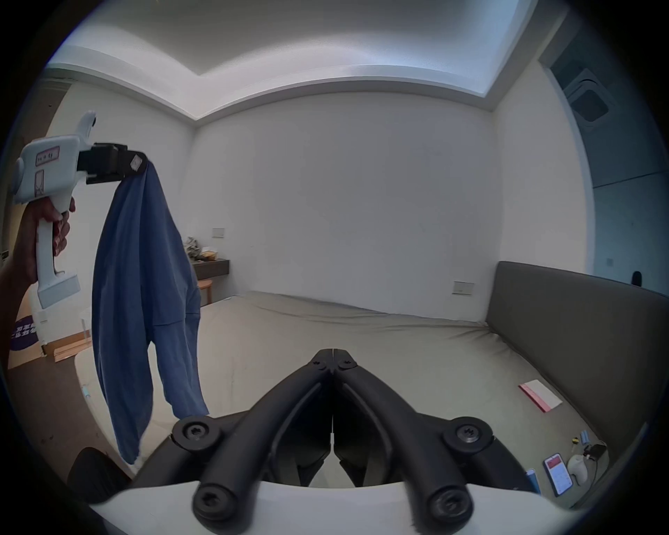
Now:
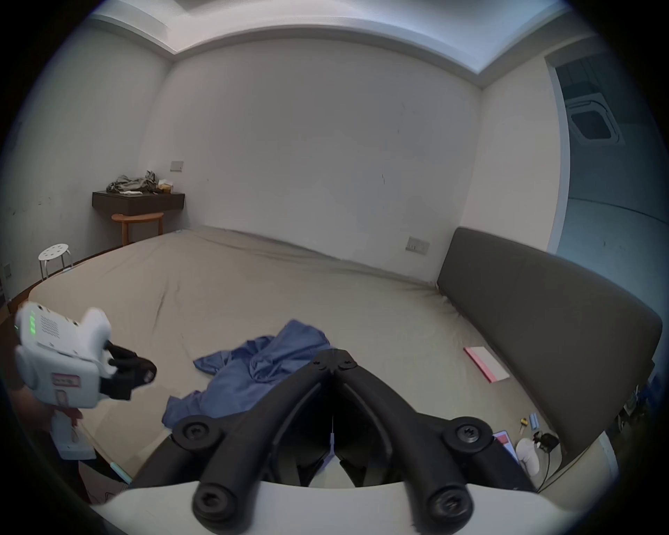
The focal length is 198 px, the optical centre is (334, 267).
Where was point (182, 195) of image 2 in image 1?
[227, 262]
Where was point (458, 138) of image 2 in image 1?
[482, 172]
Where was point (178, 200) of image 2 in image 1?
[223, 266]
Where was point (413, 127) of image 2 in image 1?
[440, 171]
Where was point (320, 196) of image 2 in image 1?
[364, 255]
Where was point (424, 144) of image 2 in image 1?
[453, 186]
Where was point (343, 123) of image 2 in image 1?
[374, 179]
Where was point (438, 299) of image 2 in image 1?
[490, 338]
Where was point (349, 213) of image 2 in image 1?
[394, 268]
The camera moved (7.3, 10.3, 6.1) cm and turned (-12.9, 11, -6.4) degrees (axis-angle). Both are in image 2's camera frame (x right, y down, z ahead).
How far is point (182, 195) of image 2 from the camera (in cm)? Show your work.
In image 1: (227, 262)
Lens distortion: too large to triangulate
Depth: about 133.1 cm
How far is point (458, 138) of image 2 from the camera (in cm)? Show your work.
In image 1: (482, 172)
Lens distortion: too large to triangulate
Depth: about 112.2 cm
